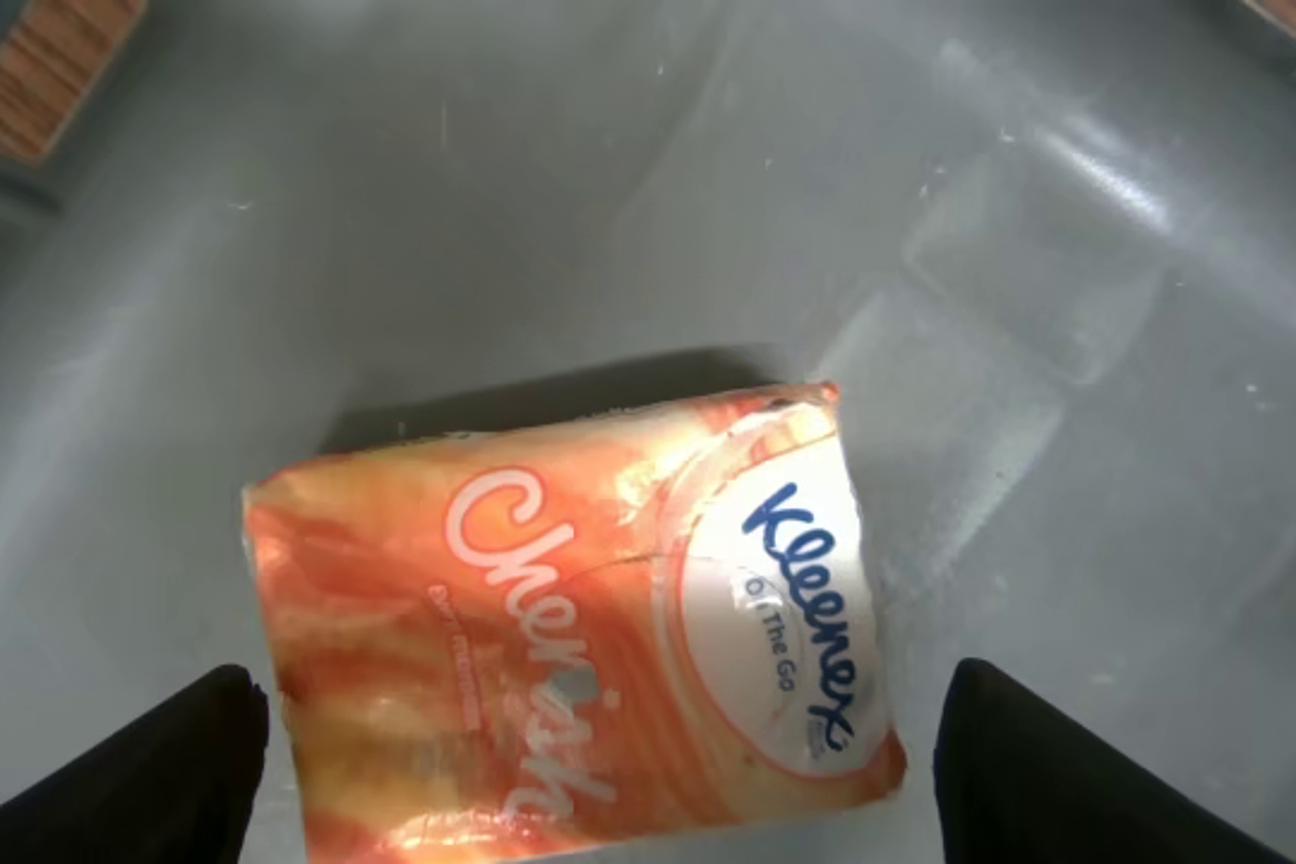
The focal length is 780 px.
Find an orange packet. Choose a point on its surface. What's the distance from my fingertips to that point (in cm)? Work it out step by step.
Where the fingertips would meet: pixel (568, 709), depth ≈ 9.5 cm
Orange packet: pixel (570, 622), depth ≈ 9.0 cm
Forward = object depth − fingertip depth = 9.0 − 9.5 = -0.5 cm
Right of the fingertips ≈ 0.0 cm
Down from the fingertips ≈ -1.2 cm
Distance = √(forward² + right² + down²) = √((-0.5)² + 0.0² + (-1.2)²) = 1.3 cm
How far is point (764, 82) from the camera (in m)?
0.116
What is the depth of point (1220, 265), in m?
0.111
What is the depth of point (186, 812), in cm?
7.1
